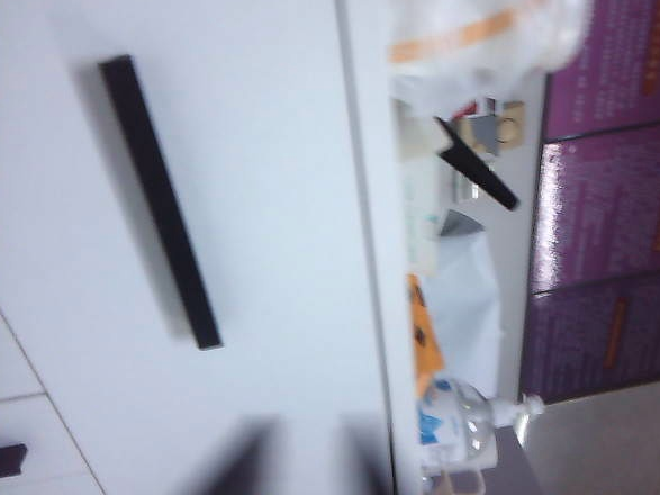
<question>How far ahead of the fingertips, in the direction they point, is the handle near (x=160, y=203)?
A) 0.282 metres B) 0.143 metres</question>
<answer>B) 0.143 metres</answer>
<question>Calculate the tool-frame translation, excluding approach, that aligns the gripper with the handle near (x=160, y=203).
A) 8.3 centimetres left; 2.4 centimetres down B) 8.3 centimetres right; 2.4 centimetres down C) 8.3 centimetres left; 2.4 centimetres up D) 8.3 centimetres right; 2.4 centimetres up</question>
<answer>A) 8.3 centimetres left; 2.4 centimetres down</answer>
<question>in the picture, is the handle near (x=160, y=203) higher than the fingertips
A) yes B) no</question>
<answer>A) yes</answer>
